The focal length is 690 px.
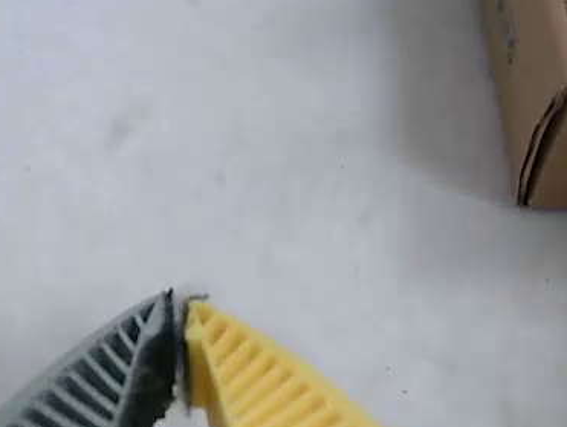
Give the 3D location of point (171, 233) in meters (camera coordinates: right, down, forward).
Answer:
(-0.033, 0.006, 0.200)

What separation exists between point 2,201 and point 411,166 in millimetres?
126

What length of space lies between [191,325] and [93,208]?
0.293 feet

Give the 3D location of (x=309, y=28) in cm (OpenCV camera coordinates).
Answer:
(0.9, -6.4, 23.9)

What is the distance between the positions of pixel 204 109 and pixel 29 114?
61 millimetres

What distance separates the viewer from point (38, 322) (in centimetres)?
18.8

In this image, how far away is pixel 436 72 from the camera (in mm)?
224

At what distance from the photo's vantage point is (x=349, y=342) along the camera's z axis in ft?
0.584

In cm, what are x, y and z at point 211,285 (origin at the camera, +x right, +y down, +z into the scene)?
(-2.0, 2.0, 19.0)

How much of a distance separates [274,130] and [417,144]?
0.044 metres

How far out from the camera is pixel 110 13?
253 mm

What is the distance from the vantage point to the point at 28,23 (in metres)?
0.255

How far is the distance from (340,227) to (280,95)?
54mm

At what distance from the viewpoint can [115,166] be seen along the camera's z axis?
215mm

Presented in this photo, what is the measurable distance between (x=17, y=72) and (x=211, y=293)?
0.117 m

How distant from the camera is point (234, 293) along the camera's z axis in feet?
0.616

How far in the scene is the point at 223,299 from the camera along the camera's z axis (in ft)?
0.614

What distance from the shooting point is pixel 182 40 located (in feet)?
0.794

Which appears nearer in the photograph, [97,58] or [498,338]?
[498,338]

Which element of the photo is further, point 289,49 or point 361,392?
point 289,49
